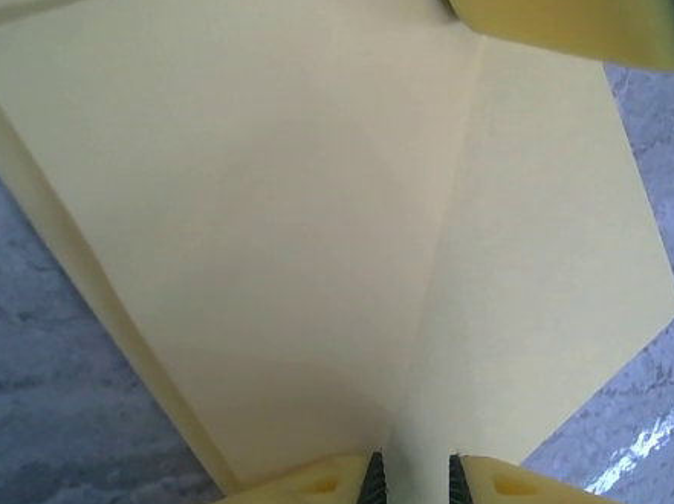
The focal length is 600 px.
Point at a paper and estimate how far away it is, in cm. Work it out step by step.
Position in the image: (292, 203)
Opposite edges: (79, 289), (457, 21)
Apparent span = sqrt((457 - 79)**2 + (289 - 21)**2) = 463 px
Actual span ~ 6.8 cm
Distance = focal length * actual span / apparent span = 600 * 6.8 / 463 = 8.8 cm
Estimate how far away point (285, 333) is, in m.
0.086
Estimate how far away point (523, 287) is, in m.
0.107
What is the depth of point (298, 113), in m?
0.084
